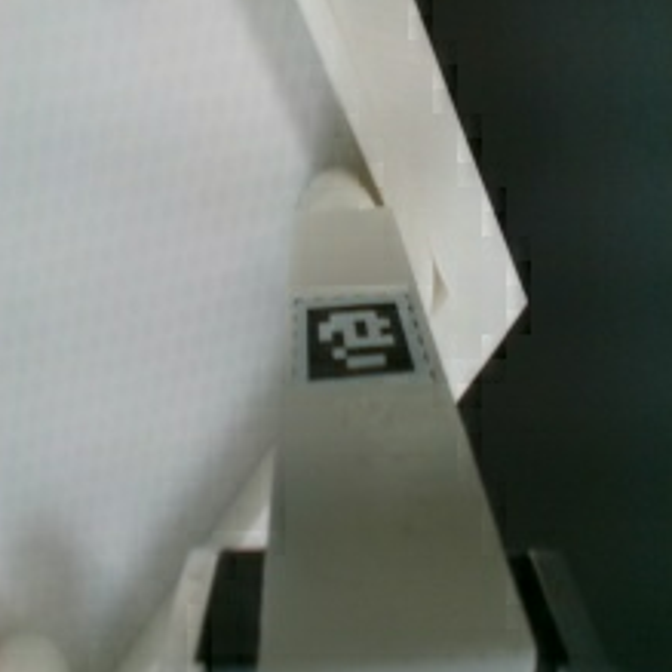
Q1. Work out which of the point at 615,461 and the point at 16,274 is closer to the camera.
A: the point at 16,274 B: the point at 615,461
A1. A: the point at 16,274

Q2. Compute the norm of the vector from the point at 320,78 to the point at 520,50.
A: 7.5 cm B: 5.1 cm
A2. A: 7.5 cm

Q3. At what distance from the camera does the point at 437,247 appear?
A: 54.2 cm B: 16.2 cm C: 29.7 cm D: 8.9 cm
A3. B: 16.2 cm

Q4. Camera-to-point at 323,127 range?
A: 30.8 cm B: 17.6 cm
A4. B: 17.6 cm

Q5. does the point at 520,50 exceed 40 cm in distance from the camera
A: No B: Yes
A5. A: No

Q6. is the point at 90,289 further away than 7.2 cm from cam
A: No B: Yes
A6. B: Yes

